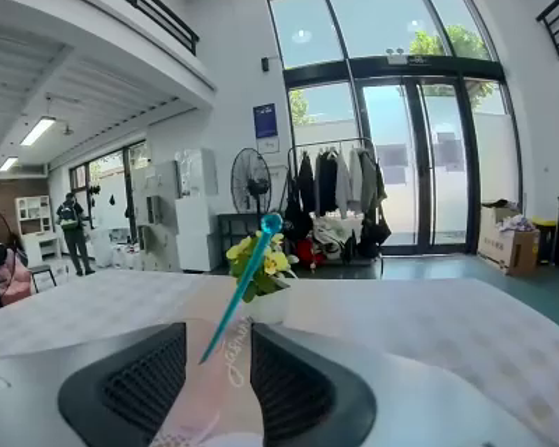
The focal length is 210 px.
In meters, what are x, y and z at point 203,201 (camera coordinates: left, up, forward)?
(0.929, 0.272, 2.445)

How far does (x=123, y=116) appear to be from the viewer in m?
2.648

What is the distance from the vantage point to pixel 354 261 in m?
2.703

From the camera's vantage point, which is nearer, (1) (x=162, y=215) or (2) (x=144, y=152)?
(1) (x=162, y=215)

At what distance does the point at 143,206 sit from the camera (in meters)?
2.631

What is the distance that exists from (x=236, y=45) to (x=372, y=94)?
6.658ft

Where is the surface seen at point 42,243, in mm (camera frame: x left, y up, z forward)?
(5856, -562, 3100)

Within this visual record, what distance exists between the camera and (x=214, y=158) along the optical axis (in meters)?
2.806

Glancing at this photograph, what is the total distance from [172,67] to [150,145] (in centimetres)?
163.6

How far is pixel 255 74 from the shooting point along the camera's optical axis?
252.2cm

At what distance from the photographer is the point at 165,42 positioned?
1496mm

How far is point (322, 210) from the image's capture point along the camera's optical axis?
8.034ft

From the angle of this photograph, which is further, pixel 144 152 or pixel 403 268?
pixel 144 152

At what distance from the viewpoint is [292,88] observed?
271.8cm

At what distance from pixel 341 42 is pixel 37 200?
285.77 inches

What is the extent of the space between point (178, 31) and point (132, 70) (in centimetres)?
133.4

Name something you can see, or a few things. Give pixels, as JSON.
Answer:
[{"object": "star stick", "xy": [248, 268]}]
